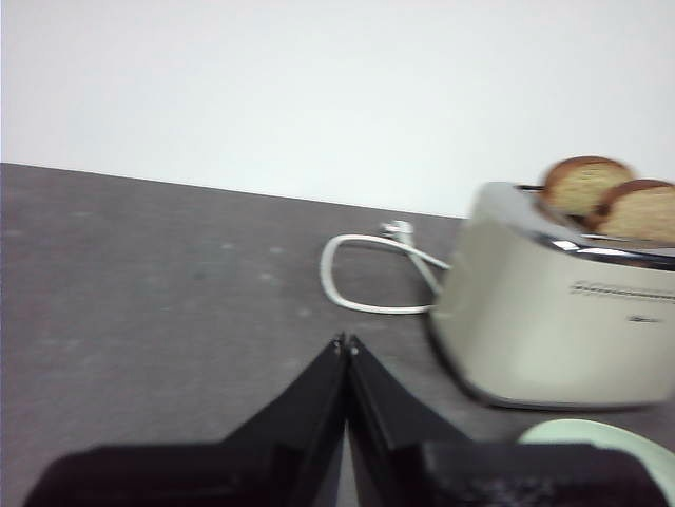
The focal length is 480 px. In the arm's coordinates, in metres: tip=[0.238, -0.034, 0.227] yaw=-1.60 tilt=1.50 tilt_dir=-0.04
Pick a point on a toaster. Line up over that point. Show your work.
Toaster: pixel (554, 314)
Spot straight below the gripper: below the image
Error right in the image ~ 0.195 m
Error up in the image ~ 0.230 m
Image right, in the arm's axes = (cos(yaw), sin(yaw)) = (cos(-1.60), sin(-1.60)) = (-0.029, -1.000)
Image up, in the arm's axes = (-sin(yaw), cos(yaw)) = (1.000, -0.029)
Move = error right * image right + error up * image up = 0.195 * (-0.029, -1.000) + 0.230 * (1.000, -0.029) = (0.224, -0.202) m
New position = tip + move = (0.238, -0.034) + (0.224, -0.202) = (0.462, -0.236) m
Distance to move = sqrt(0.224**2 + (-0.202)**2) = 0.302 m
Lined up before moving (within 0.02 m)? 0.302 >= 0.02, so no
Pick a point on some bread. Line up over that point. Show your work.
Bread: pixel (636, 208)
Spot straight below the gripper: below the image
Error right in the image ~ 0.249 m
Error up in the image ~ 0.273 m
Image right, in the arm's axes = (cos(yaw), sin(yaw)) = (cos(-1.60), sin(-1.60)) = (-0.029, -1.000)
Image up, in the arm's axes = (-sin(yaw), cos(yaw)) = (1.000, -0.029)
Move = error right * image right + error up * image up = 0.249 * (-0.029, -1.000) + 0.273 * (1.000, -0.029) = (0.266, -0.257) m
New position = tip + move = (0.238, -0.034) + (0.266, -0.257) = (0.504, -0.291) m
Distance to move = sqrt(0.266**2 + (-0.257)**2) = 0.370 m
Lined up before moving (within 0.02 m)? 0.370 >= 0.02, so no
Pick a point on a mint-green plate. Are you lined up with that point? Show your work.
Mint-green plate: pixel (655, 456)
Spot straight below the gripper: below the image
Error right in the image ~ 0.310 m
Error up in the image ~ 0.189 m
Image right, in the arm's axes = (cos(yaw), sin(yaw)) = (cos(-1.60), sin(-1.60)) = (-0.029, -1.000)
Image up, in the arm's axes = (-sin(yaw), cos(yaw)) = (1.000, -0.029)
Move = error right * image right + error up * image up = 0.310 * (-0.029, -1.000) + 0.189 * (1.000, -0.029) = (0.180, -0.315) m
New position = tip + move = (0.238, -0.034) + (0.180, -0.315) = (0.418, -0.349) m
Distance to move = sqrt(0.180**2 + (-0.315)**2) = 0.363 m
Lined up (within 0.02 m)? 0.363 >= 0.02, so no
